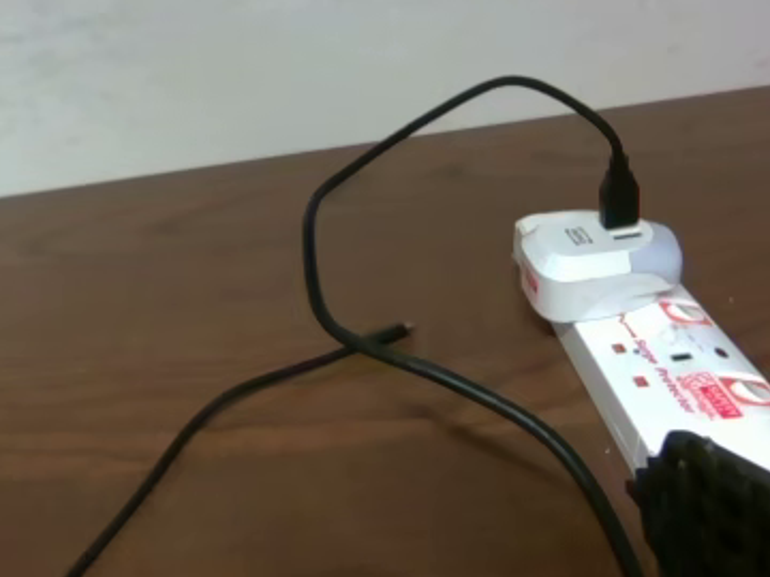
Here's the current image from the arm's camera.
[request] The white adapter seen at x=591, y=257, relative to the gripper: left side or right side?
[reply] Right
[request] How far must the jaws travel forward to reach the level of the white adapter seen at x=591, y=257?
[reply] Around 21.8 cm
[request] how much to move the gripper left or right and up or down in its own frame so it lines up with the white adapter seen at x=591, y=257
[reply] Right: 13.9 cm, then down: 6.1 cm
